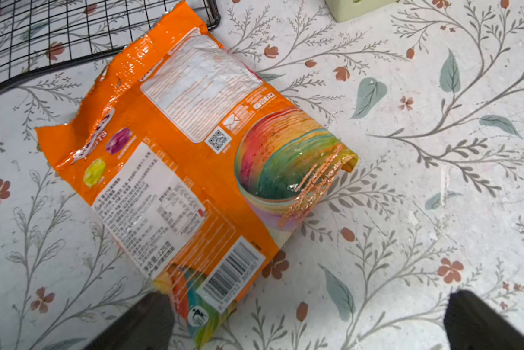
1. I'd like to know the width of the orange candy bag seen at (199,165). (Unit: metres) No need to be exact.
0.15 m
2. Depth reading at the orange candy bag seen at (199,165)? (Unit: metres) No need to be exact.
0.17 m
